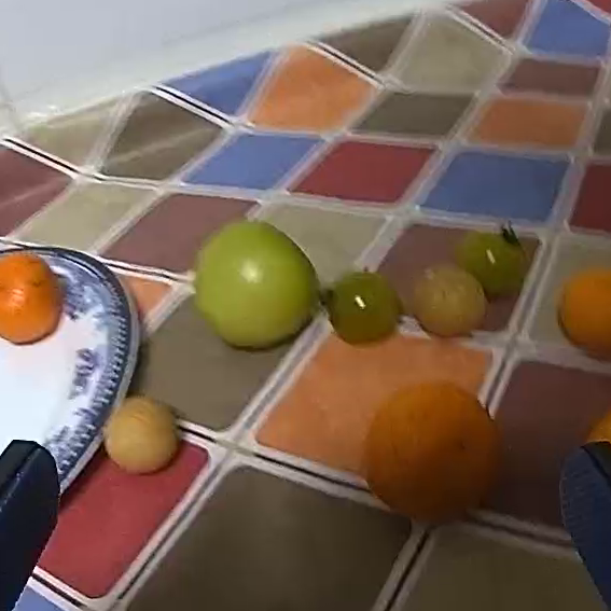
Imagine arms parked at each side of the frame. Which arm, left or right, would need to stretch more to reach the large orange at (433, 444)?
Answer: left
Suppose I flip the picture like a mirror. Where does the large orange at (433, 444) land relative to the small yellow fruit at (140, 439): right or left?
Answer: left
